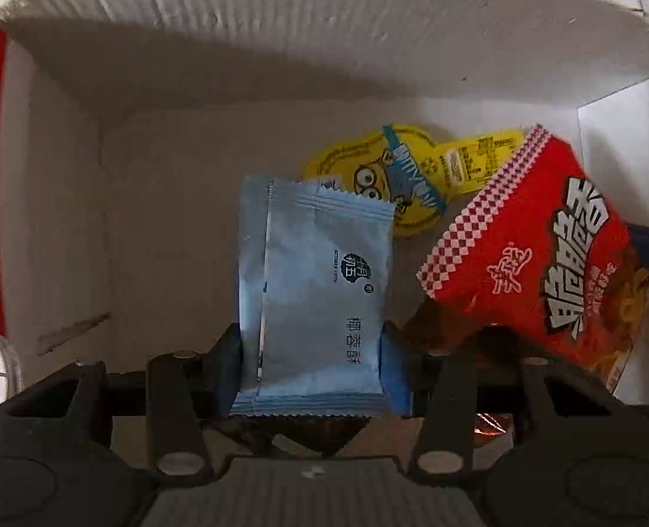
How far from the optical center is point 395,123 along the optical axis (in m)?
0.205

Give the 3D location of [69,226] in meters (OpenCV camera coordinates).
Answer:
(-0.099, -0.013, 0.151)

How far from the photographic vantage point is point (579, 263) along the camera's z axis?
0.145 meters

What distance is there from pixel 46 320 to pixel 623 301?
0.691 ft

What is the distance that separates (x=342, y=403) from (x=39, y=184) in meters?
0.123

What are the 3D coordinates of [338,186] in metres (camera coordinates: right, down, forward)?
(0.006, -0.034, 0.197)

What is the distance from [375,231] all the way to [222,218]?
0.081 meters

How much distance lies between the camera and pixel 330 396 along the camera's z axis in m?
0.136

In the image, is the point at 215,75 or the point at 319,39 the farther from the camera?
the point at 215,75

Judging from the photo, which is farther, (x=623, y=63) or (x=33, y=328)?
(x=623, y=63)

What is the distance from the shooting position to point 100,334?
176mm

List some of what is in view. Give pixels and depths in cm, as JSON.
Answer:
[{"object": "yellow cartoon packet", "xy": [411, 174], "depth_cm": 20.2}, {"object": "light blue snack packet", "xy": [316, 295], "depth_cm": 14.1}, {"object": "open white cardboard box", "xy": [257, 12], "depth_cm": 12.2}]

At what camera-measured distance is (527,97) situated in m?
0.207

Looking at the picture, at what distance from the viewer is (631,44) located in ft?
0.433

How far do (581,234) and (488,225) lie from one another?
41 mm

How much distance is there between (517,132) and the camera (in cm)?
21.3

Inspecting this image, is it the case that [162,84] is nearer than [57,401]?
No

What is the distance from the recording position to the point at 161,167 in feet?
0.638
